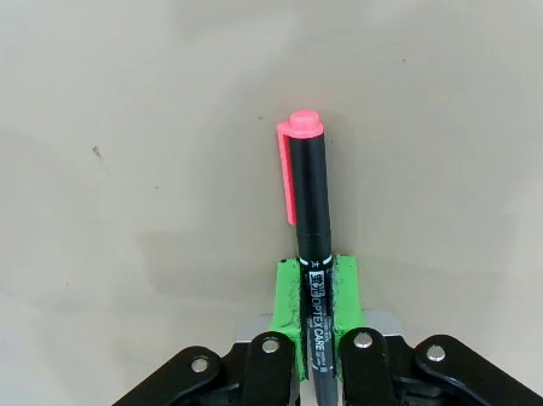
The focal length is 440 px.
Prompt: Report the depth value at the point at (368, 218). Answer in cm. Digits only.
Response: 14.1

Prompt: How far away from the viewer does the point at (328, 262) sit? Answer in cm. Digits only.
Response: 13.7

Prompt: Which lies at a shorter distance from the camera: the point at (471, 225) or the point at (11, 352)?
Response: point at (471, 225)

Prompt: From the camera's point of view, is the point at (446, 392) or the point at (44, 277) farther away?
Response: point at (44, 277)

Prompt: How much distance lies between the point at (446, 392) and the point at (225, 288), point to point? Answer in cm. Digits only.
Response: 9.2

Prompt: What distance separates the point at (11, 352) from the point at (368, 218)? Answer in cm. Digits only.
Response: 19.3

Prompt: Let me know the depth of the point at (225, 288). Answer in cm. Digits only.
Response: 15.9

